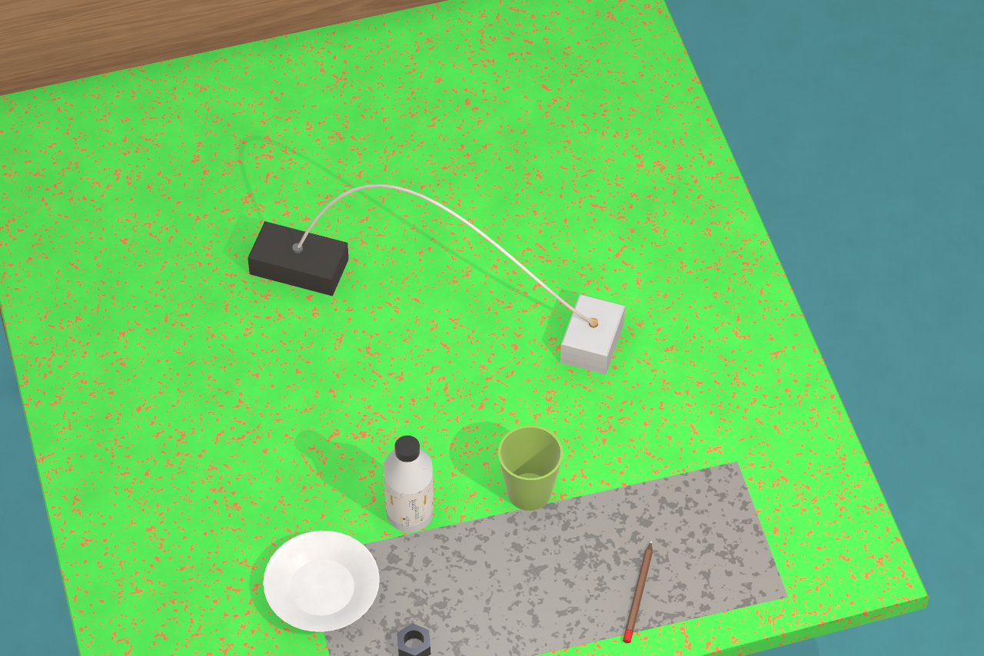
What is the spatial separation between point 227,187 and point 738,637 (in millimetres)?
953

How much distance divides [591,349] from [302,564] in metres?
0.467

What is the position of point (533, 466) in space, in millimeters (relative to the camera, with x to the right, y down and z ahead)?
(52, 174, 3282)

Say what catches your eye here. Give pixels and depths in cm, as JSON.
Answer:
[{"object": "cup", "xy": [530, 465], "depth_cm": 328.2}, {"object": "nut", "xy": [411, 634], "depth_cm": 315.1}]

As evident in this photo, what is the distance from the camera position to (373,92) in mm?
3656

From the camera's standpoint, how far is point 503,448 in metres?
3.222

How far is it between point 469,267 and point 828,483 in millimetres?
563

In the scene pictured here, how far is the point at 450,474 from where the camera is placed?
3296 millimetres

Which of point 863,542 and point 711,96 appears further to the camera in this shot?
point 711,96

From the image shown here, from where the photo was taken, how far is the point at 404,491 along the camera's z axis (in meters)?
3.168

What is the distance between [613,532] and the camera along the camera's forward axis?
324.8cm

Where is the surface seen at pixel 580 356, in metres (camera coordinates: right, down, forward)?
(0.113, 0.037, 3.368)

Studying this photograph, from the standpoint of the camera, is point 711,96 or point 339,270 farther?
point 711,96

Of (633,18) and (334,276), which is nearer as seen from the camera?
(334,276)

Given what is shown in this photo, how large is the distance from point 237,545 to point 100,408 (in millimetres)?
274

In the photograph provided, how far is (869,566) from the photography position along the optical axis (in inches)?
126.87

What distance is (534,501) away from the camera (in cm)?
324.1

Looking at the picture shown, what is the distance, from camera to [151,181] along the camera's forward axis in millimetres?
3563
